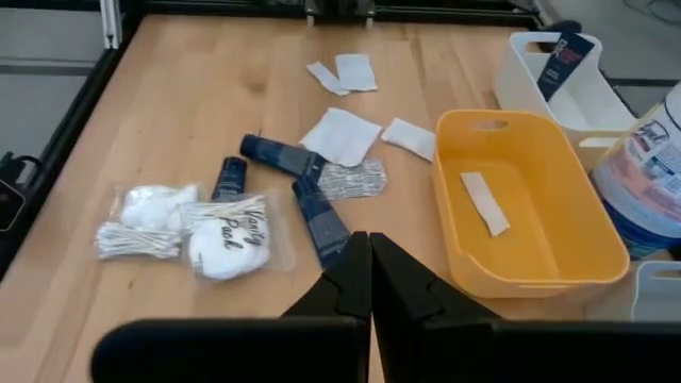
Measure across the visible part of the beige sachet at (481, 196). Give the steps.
Actual size ≈ 8.6 cm
Edges: (468, 172), (502, 232)
Size in pixels = √((502 - 468)² + (232 - 172)²) = 69 px
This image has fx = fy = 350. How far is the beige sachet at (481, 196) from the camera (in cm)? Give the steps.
Distance from the camera = focal length · actual size / size in pixels = 350 · 8.6 / 69 = 43.6 cm
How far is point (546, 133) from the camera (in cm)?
39.4
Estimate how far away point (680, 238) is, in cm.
32.4
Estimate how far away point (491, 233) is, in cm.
38.7
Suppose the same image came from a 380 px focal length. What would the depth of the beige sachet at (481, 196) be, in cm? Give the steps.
Distance from the camera = focal length · actual size / size in pixels = 380 · 8.6 / 69 = 47.4 cm
